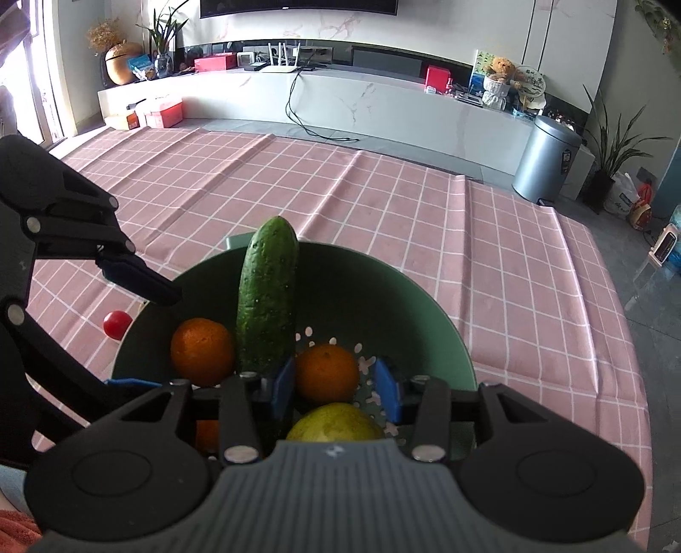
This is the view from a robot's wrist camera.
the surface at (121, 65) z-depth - 145.4 cm
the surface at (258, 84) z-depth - 146.3 cm
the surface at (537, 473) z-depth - 4.2 cm
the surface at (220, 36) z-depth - 148.0 cm
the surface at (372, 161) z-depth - 46.8 cm
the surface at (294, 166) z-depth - 44.7 cm
